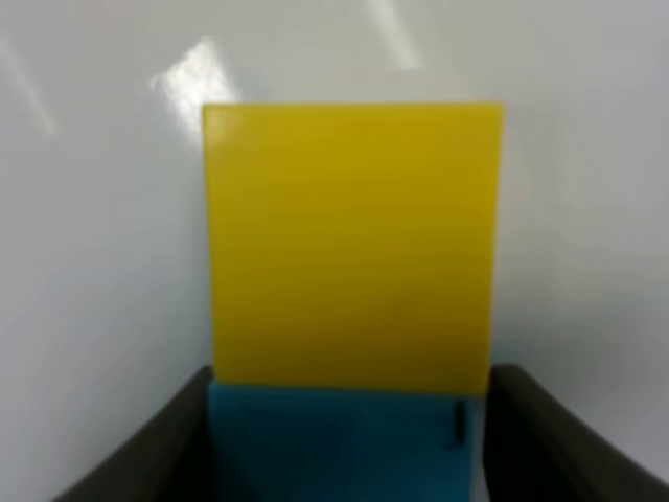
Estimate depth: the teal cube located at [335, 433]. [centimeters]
approximately 9.9 centimetres

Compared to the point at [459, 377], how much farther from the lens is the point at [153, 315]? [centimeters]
approximately 3.4 centimetres

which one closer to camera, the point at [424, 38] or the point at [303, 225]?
the point at [303, 225]

